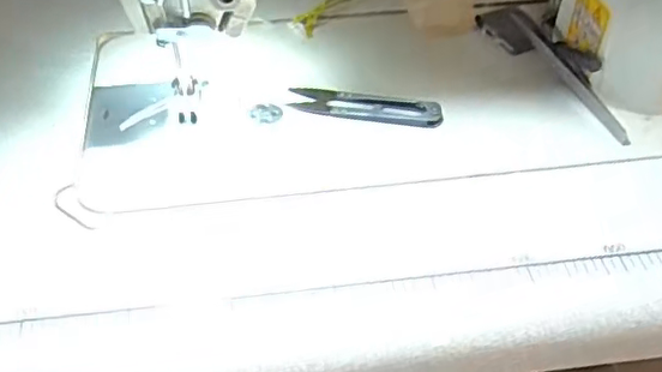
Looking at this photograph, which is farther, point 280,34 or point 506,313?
point 280,34

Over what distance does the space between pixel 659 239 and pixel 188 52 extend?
1.038 ft

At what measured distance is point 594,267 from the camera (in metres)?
0.36

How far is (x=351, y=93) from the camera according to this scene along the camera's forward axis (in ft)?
1.48

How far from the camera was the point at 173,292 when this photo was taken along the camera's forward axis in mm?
346

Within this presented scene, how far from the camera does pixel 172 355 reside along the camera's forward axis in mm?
332

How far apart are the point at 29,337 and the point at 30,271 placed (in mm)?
38

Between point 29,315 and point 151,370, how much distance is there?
65 millimetres

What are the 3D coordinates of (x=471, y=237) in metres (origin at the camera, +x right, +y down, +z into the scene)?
(0.075, 0.027, 0.370)

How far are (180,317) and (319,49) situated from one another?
0.23 metres

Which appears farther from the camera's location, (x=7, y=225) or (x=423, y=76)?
(x=423, y=76)

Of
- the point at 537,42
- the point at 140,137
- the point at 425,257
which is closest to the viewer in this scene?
the point at 425,257

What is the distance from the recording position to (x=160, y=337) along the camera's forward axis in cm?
33.3

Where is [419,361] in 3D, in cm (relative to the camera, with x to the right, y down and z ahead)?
(4.3, 8.6, 33.7)

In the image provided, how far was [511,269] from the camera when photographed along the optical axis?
14.08 inches

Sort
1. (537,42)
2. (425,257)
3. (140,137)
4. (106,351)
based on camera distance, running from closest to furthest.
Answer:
(106,351), (425,257), (140,137), (537,42)

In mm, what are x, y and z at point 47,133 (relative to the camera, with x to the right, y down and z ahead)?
(-175, -32, 428)

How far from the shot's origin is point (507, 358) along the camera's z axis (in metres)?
0.34

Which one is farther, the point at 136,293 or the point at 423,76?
the point at 423,76

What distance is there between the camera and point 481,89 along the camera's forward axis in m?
0.45

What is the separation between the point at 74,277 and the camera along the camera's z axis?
347 mm

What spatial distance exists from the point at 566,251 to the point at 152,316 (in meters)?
0.21
